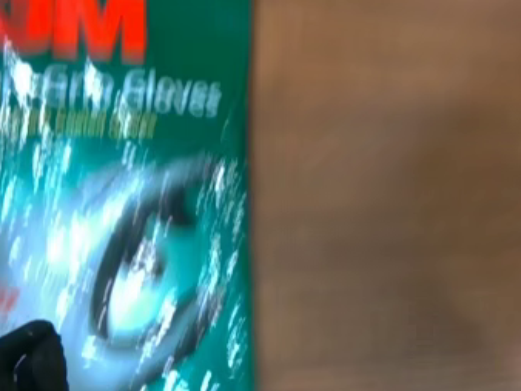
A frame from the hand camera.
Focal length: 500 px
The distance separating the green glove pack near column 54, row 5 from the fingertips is 15.9 centimetres.
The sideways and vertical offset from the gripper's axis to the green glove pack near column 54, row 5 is 9.2 centimetres left and 4.6 centimetres up.
